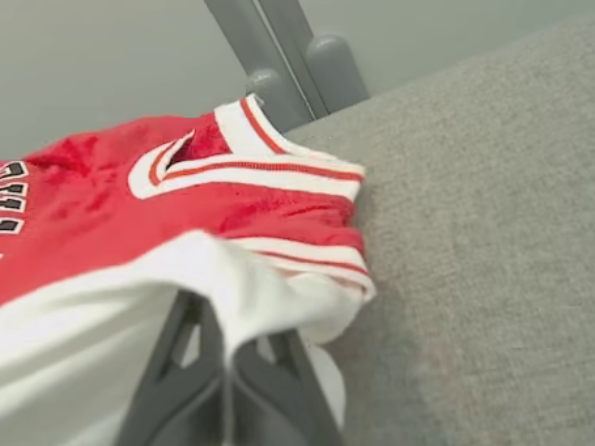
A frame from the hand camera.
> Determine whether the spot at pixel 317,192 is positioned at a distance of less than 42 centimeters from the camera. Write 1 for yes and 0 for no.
1
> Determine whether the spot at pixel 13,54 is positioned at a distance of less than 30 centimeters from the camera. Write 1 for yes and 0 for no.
0
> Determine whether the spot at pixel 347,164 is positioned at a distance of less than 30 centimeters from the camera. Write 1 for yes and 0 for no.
1
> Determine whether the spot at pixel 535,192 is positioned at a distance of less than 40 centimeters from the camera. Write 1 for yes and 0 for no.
1
